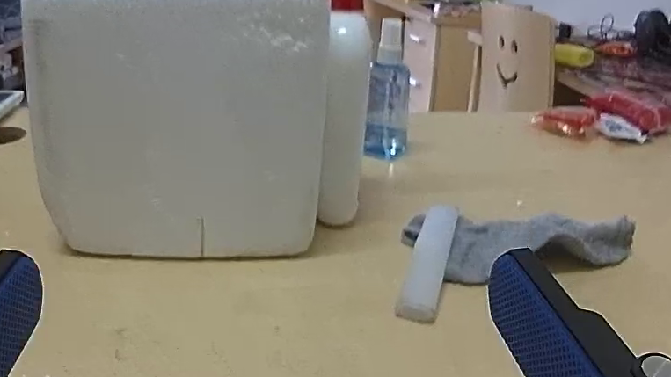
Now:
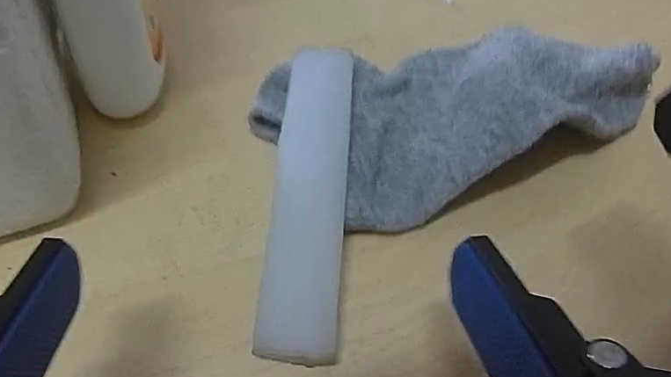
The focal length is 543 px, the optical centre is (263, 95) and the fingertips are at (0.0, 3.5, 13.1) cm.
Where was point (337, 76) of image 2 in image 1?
[450, 215]
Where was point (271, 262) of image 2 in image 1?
[407, 279]
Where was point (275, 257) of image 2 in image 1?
[409, 277]
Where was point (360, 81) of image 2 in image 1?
[460, 223]
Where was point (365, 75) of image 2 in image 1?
[464, 222]
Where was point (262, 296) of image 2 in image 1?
[402, 290]
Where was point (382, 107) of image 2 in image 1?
[470, 236]
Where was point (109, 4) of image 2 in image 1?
[347, 159]
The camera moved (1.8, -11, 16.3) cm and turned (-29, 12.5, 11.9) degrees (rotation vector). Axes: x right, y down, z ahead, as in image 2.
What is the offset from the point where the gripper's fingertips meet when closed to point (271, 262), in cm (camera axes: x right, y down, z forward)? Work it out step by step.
Match in image 1: (407, 279)
Lens distortion: large, but it mostly cancels out here
Without the rotation = (407, 279) rotated by (29, -12.5, -11.9) degrees = (286, -24)
Shift in y = -24 - 262 = -286 px
Pixels from centre = -24 - 95 = -119 px
Depth = (focal length * move down - pixels from centre * move ahead) / shift = (543 * (-11) - (-119) * 16.3) / (-286) = (-5973 - (-1939.7)) / (-286) = -4033.3 / (-286) = 14.1 cm
Right of the camera: about 0.2 cm
Down from the camera: about 4.5 cm
From the fingertips = (right, down, depth) - fingertips = (0.2, 4.5, 14.1) - (0.0, 3.5, 13.1) = (0.2, 1.0, 1.0) cm
Would the fingertips close on that exact spot? maybe
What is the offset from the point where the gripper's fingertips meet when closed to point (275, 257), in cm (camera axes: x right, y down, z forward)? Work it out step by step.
Match in image 1: (409, 277)
Lens distortion: large, but it mostly cancels out here
Without the rotation = (409, 277) rotated by (29, -12.5, -11.9) degrees = (287, -26)
Shift in y = -26 - 257 = -283 px
Pixels from centre = -26 - 95 = -121 px
Depth = (focal length * move down - pixels from centre * move ahead) / shift = (543 * (-11) - (-121) * 16.3) / (-283) = (-5973 - (-1972.3)) / (-283) = -4000.7 / (-283) = 14.1 cm
Right of the camera = (x - centre x) * depth / focal length = (275 - 263) * 14.1 / 543 = 0.3 cm
Down from the camera = (y - centre y) * depth / focal length = (257 - 95) * 14.1 / 543 = 4.2 cm
From the fingertips = (right, down, depth) - fingertips = (0.3, 4.2, 14.1) - (0.0, 3.5, 13.1) = (0.3, 0.7, 1.0) cm
Would the fingertips close on that exact spot? maybe
